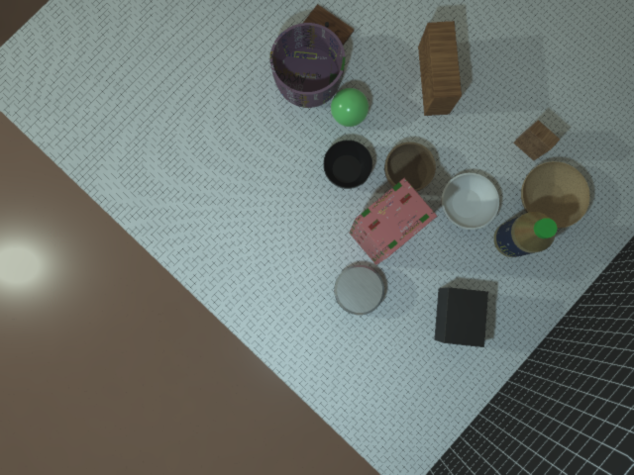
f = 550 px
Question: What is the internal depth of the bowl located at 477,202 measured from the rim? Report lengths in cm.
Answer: Approximately 2.4 centimeters

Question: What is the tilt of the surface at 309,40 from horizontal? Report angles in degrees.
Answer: Approximately 85 degrees

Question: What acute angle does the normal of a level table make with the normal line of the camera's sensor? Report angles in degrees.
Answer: Approximately 7 degrees

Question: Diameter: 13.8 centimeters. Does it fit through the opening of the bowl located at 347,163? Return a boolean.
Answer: False

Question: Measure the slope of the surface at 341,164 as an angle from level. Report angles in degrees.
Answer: Approximately 0 degrees

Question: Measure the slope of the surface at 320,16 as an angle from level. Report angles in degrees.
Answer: Approximately 1 degree

